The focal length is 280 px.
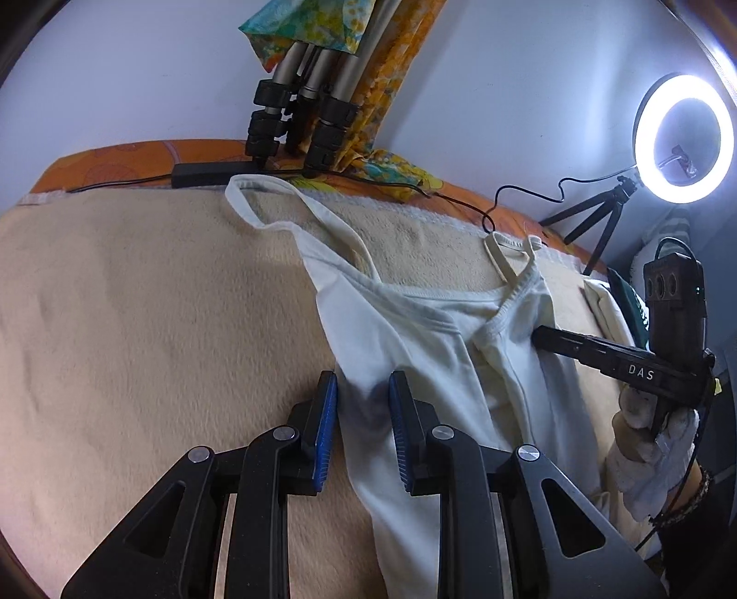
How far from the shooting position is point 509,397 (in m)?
0.15

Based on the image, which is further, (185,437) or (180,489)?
(185,437)

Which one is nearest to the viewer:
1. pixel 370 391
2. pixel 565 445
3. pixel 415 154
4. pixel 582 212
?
pixel 370 391

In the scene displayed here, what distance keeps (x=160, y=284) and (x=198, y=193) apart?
6.9cm

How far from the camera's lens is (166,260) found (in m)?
0.12

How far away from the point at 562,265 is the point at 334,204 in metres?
0.32

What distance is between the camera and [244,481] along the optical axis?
0.180 feet

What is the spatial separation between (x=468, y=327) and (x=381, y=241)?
3.11 inches

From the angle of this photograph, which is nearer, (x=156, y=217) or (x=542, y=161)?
(x=156, y=217)

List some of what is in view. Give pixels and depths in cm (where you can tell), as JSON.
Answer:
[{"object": "beige blanket", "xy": [138, 323], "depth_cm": 9.7}, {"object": "orange sheet", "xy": [138, 157]}, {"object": "lit ring light", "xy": [682, 138]}, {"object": "black cable", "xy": [138, 181]}]

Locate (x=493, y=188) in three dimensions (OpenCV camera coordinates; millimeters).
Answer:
(168, -148, 312)

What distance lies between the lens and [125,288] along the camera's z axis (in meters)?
0.10

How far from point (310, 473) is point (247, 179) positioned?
6.78 inches

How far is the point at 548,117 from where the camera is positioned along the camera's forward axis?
0.22 m

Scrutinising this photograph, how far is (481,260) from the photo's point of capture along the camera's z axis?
22.1cm

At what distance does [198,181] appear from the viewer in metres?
0.16

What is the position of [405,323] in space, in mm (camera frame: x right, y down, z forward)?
(22, 10, 142)

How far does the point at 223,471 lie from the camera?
61mm
